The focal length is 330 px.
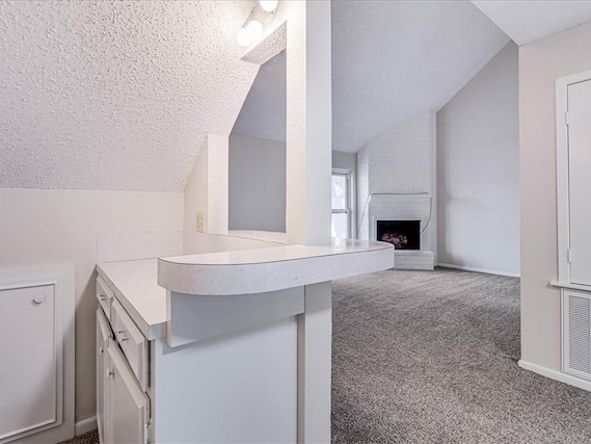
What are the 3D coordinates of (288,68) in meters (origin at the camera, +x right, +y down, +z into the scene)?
(-0.03, -0.57, 1.22)

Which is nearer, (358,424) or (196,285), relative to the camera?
(196,285)

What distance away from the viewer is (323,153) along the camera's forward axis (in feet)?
3.91

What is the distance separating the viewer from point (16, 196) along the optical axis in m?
1.60

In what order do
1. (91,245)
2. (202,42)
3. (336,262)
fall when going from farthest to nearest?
(91,245) → (202,42) → (336,262)

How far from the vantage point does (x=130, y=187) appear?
6.22 ft

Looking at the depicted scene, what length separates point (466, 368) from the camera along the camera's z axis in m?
2.22

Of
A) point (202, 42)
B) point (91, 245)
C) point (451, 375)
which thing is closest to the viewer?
point (202, 42)

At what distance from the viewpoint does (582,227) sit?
1.96 m

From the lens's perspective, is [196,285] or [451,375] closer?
[196,285]

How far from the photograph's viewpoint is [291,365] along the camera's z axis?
1.13m

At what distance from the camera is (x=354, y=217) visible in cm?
687

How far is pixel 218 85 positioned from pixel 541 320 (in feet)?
7.99

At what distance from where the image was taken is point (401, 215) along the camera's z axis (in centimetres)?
632

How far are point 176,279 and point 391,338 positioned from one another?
7.85 ft

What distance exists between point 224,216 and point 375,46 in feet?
10.7

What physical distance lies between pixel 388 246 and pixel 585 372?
1.82 meters

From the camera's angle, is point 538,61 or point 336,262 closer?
point 336,262

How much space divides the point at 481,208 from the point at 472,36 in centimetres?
269

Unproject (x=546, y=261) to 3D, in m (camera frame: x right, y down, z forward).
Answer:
(1.61, 0.25, 2.13)

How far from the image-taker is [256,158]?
5.15m

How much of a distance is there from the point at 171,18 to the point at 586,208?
7.86ft

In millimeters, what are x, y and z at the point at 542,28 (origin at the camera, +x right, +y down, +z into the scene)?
(1517, -1187, 2045)
